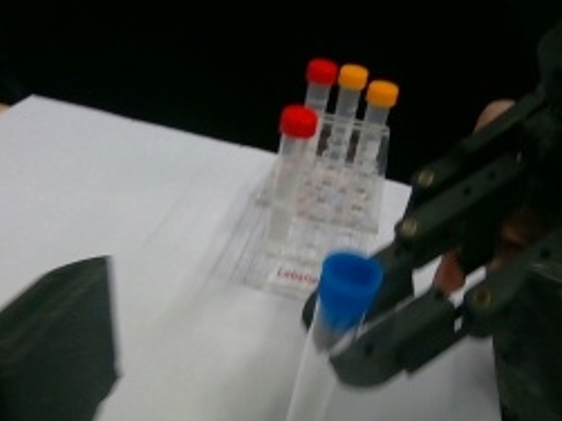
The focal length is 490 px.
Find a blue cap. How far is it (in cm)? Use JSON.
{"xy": [352, 272], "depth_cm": 14.5}
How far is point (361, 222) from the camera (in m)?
0.30
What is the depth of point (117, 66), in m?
1.11
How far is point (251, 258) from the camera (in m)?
0.38
